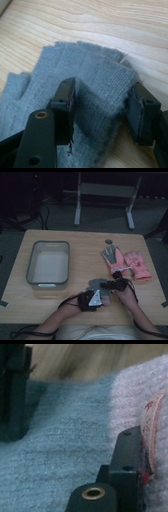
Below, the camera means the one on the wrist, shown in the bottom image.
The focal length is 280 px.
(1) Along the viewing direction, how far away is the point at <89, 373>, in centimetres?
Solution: 17.8 centimetres
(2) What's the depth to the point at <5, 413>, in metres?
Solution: 0.145 metres
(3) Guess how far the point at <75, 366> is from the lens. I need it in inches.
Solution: 7.3 inches
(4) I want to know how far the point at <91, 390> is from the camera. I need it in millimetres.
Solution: 159 millimetres
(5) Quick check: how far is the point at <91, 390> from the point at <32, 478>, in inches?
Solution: 2.4 inches
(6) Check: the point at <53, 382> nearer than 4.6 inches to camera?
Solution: no
